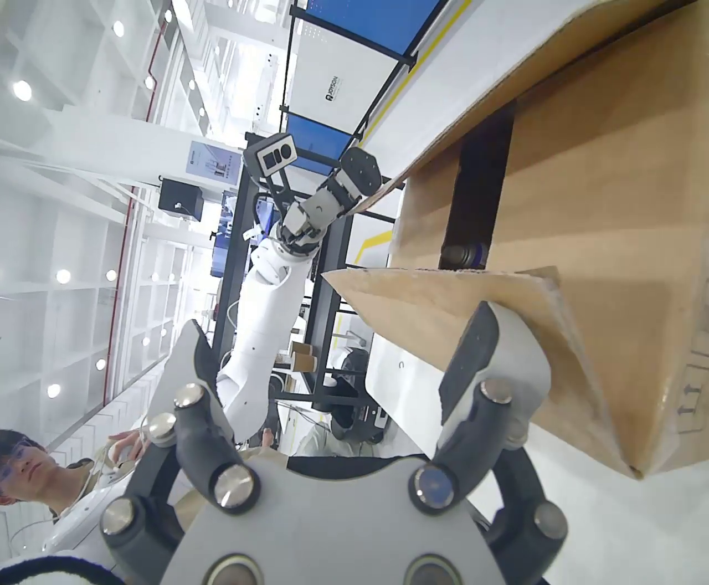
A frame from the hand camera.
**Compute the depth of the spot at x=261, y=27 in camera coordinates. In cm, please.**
approx. 385 cm

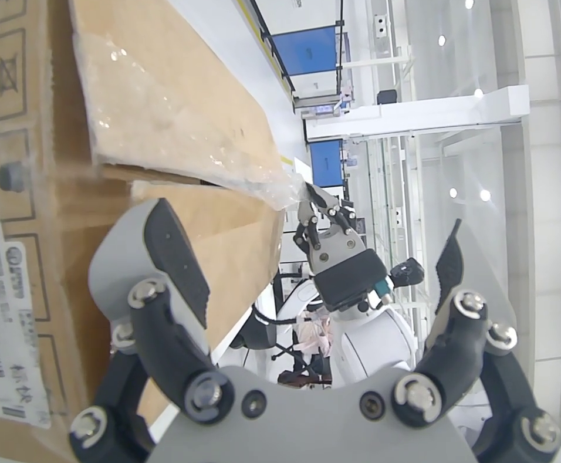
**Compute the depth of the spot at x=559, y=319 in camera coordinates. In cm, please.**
approx. 368 cm

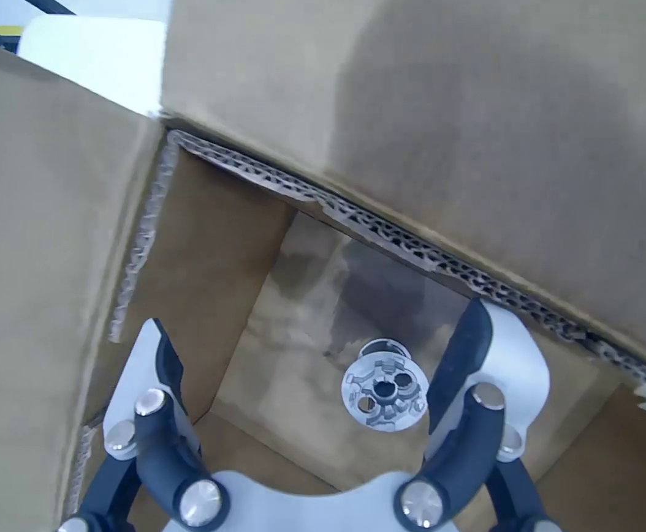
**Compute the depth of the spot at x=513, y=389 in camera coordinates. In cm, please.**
approx. 8 cm

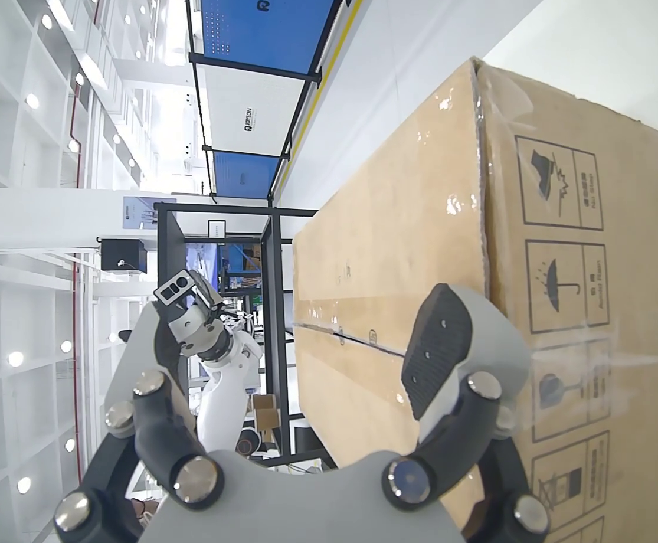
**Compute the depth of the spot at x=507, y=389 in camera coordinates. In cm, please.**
approx. 8 cm

